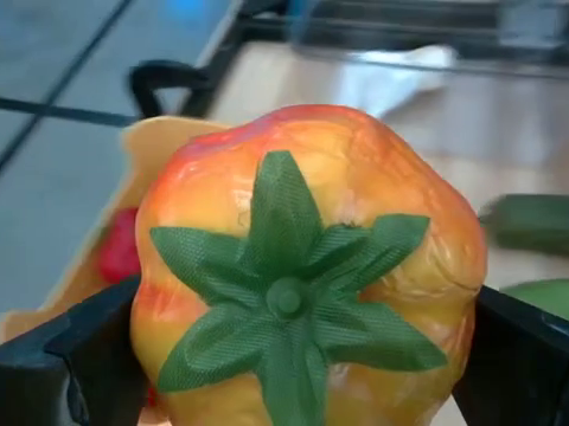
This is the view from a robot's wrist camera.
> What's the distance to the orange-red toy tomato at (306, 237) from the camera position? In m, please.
0.061 meters.
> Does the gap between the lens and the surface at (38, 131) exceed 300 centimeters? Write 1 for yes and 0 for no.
0
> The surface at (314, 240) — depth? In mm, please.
61 millimeters.
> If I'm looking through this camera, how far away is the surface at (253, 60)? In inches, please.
17.7 inches.
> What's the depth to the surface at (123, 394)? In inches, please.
2.9 inches.
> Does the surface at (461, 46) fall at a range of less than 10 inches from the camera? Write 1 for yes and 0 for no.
0
